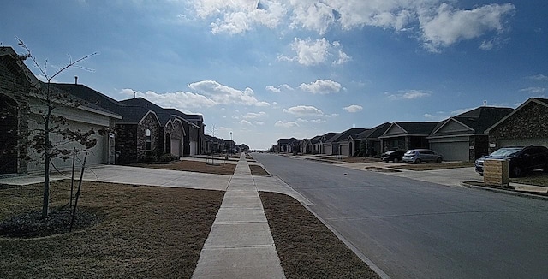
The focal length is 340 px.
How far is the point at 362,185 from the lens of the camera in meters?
16.2

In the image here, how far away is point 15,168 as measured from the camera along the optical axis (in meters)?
12.9

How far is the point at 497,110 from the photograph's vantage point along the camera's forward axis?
3781 cm

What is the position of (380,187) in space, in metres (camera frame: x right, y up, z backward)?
(4.75, -2.15, -15.21)

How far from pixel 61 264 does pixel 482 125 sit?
3671 cm

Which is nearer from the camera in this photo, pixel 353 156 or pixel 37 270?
pixel 37 270

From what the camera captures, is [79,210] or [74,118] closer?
[79,210]

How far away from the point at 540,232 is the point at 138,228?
8.20 meters

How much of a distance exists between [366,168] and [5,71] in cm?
2523

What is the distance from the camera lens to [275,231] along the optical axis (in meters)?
6.91

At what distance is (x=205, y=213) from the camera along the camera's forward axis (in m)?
8.42

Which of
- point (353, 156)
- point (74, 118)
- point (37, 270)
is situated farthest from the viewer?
point (353, 156)

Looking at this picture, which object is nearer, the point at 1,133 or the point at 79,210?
the point at 79,210

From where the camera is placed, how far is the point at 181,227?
685cm

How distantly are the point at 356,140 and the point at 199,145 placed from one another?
2696 centimetres

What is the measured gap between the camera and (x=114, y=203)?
876cm

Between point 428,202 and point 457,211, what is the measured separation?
1642 millimetres

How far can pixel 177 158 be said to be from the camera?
106ft

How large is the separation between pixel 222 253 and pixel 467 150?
3429cm

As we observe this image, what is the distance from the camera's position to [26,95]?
1262 cm

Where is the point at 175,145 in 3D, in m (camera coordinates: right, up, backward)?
(-10.91, -0.71, -38.00)

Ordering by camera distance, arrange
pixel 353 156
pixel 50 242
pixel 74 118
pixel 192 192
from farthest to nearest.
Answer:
pixel 353 156 > pixel 74 118 > pixel 192 192 > pixel 50 242

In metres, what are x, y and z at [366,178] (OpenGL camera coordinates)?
(5.43, -2.28, -19.97)
